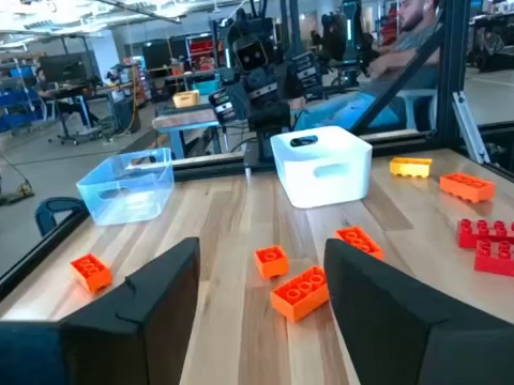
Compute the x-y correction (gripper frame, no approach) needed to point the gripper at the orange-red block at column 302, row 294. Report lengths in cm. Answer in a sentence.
In gripper coordinates, pointing the fingers straight at the orange-red block at column 302, row 294 calls for a shift of 5.3 cm right and 15.2 cm down.

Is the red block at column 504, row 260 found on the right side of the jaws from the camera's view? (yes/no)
Yes

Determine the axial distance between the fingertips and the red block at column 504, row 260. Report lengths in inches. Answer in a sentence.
The remaining forward travel before the fingers are even with the red block at column 504, row 260 is 8.2 in.

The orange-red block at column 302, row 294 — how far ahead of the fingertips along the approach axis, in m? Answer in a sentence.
The fingertips would draw even with the orange-red block at column 302, row 294 after a forward move of 0.191 m.

